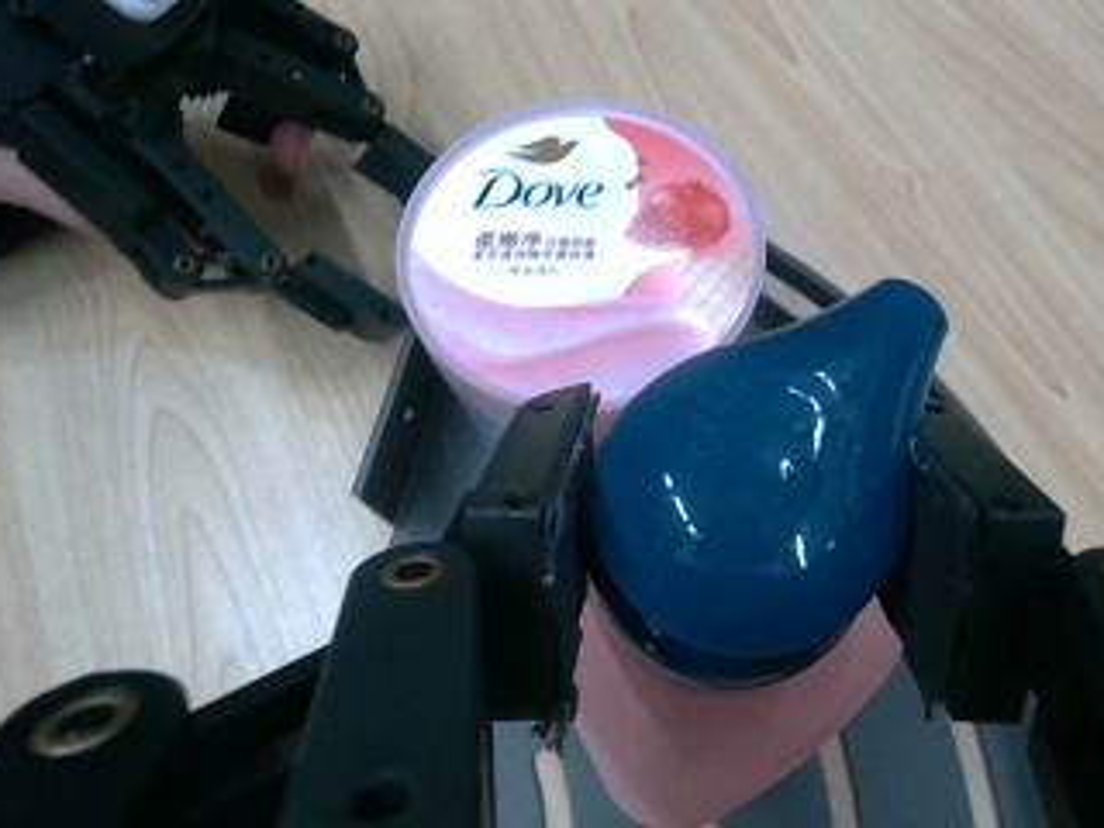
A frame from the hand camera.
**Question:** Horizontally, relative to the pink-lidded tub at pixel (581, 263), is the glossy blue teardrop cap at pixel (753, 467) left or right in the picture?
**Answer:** right

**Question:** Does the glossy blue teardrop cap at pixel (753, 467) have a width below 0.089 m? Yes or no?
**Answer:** Yes.

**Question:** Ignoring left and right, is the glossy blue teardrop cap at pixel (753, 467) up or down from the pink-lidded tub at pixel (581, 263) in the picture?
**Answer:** down

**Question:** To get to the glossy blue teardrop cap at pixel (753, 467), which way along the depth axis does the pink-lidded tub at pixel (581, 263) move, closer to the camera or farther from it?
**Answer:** closer

